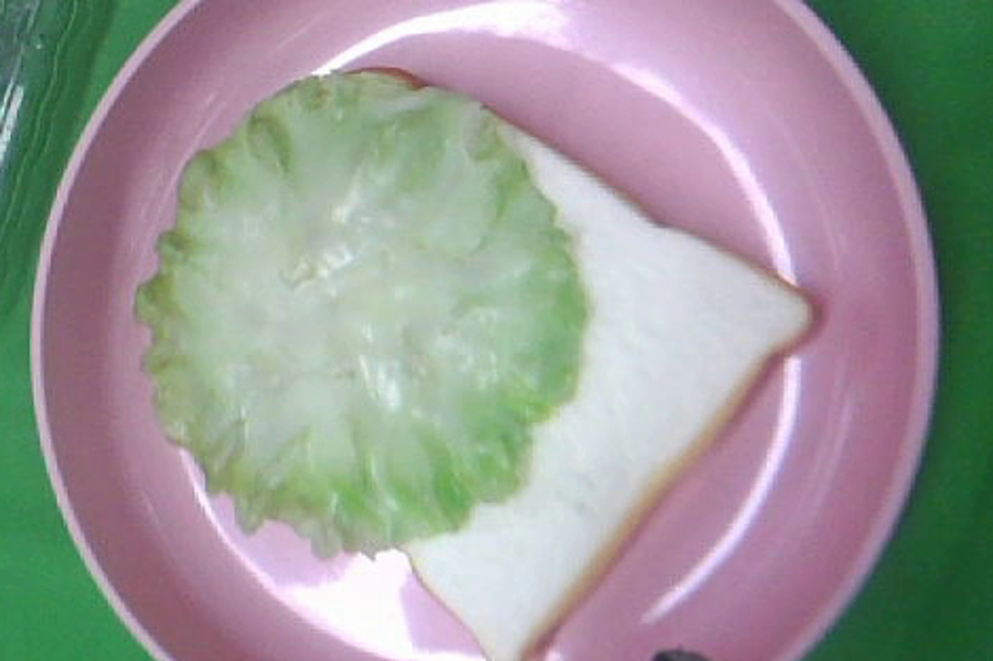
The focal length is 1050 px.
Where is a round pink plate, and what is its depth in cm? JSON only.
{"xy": [723, 110], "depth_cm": 24.0}
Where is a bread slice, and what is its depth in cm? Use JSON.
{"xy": [689, 322], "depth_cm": 23.2}
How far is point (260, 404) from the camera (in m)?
0.261
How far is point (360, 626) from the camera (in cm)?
27.6
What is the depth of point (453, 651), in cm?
26.6
